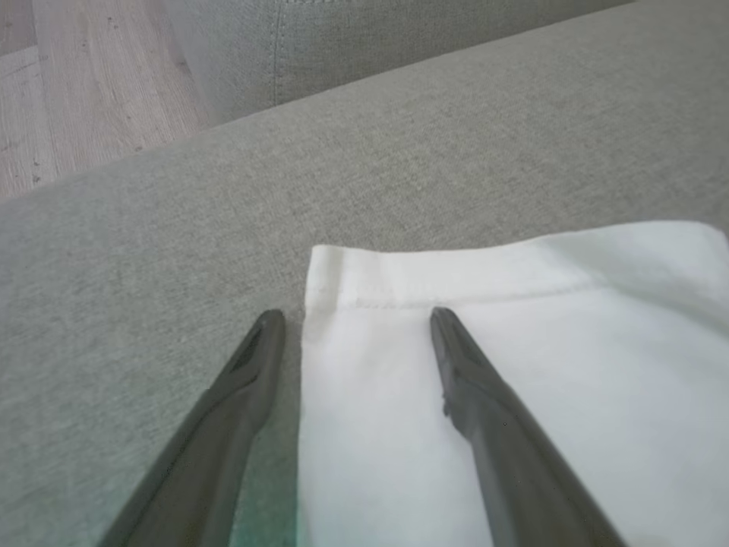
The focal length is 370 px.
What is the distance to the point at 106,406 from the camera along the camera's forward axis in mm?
94

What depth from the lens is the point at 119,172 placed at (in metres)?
0.14

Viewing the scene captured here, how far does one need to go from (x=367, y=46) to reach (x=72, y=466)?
28.3cm

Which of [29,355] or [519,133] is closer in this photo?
[29,355]

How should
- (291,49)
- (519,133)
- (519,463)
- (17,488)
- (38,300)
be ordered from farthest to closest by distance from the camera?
(291,49) > (519,133) > (38,300) > (17,488) > (519,463)

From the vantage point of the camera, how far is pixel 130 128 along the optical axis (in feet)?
1.99

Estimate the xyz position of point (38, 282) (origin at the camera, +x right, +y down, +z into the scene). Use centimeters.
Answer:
(-10.4, 0.3, 11.3)

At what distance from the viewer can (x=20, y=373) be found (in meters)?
0.10

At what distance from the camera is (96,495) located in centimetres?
8.4

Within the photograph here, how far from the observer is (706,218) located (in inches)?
4.67

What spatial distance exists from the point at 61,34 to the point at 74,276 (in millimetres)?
890

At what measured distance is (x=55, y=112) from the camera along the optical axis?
613mm

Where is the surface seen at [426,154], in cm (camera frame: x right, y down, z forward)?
(2.2, -4.2, 13.3)

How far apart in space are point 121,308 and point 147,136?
61.3 centimetres

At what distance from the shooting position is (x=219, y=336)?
101 millimetres

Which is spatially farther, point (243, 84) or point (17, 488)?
point (243, 84)

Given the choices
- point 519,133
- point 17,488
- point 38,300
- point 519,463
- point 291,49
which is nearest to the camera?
point 519,463

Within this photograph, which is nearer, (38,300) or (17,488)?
(17,488)

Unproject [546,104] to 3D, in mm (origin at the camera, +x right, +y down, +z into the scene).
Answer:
(70, -65, 146)

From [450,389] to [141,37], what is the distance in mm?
889

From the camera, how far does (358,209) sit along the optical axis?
0.398 ft

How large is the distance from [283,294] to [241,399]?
3.8 cm

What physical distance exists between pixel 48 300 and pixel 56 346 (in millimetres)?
17
